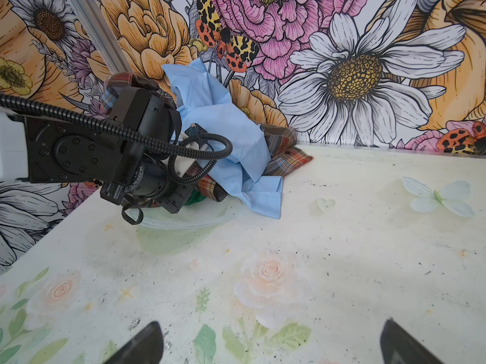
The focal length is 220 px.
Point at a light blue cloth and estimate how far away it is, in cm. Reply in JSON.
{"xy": [206, 108], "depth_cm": 44.8}
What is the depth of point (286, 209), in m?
0.422
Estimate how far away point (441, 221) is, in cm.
34.8
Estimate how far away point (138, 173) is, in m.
0.287
